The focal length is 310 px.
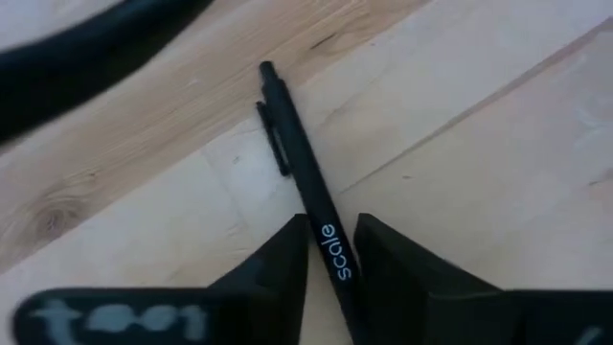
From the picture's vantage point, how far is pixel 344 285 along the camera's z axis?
0.252 ft

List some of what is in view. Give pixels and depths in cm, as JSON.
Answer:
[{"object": "black pen", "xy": [298, 144], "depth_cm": 8.4}]

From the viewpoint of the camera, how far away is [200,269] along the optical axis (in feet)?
0.292

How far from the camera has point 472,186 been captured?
0.270 feet

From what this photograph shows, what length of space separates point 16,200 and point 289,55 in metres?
0.100

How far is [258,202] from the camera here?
8.7 centimetres

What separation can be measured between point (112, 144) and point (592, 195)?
0.139 m

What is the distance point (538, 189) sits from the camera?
8.1cm

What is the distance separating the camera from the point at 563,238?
0.252 ft

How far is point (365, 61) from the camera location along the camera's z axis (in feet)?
0.299

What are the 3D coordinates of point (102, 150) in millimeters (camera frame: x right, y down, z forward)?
(-66, -8, 99)

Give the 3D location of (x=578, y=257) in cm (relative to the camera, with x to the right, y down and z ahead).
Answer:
(6.7, 2.0, 7.6)

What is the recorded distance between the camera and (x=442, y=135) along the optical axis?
8.6cm

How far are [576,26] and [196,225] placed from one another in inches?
4.77

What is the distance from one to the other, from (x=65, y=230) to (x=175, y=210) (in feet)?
0.126
